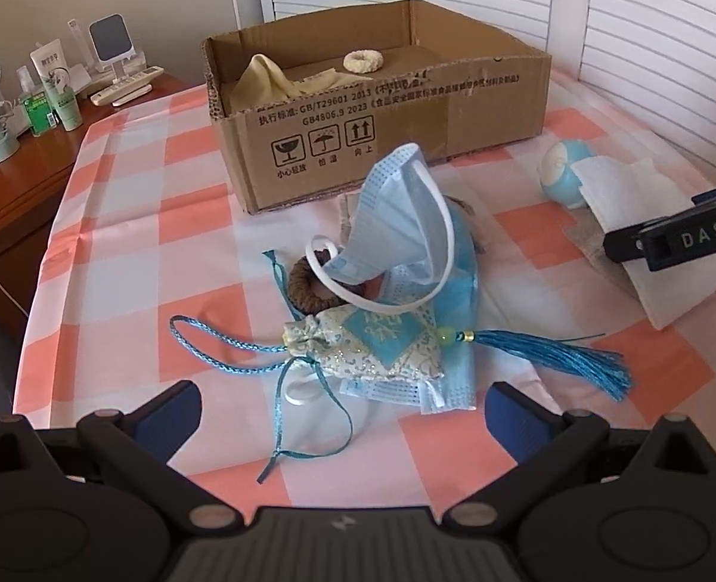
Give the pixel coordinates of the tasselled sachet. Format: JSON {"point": [378, 341]}
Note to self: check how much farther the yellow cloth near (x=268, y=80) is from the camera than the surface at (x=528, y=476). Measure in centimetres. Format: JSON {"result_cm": 28.9}
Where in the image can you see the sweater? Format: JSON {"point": null}
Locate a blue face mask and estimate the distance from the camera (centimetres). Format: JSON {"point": [402, 219], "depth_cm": 17.3}
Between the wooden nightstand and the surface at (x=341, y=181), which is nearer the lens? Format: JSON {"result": "surface at (x=341, y=181)"}
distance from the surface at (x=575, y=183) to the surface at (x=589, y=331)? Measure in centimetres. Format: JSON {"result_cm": 10.0}
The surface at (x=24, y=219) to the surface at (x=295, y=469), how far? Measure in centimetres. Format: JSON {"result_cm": 55.3}
